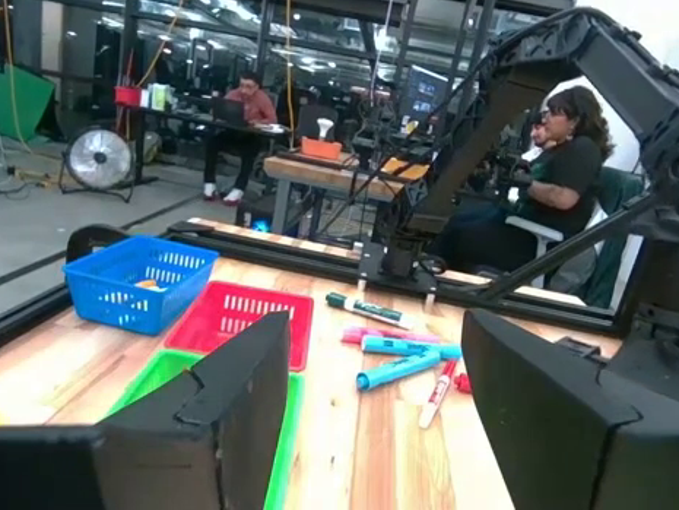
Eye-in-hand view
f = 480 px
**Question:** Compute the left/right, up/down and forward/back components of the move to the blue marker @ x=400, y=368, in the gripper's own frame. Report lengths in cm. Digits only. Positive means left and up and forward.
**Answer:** (-5.4, -22.6, 32.3)

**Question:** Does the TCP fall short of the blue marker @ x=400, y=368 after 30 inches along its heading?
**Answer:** No.

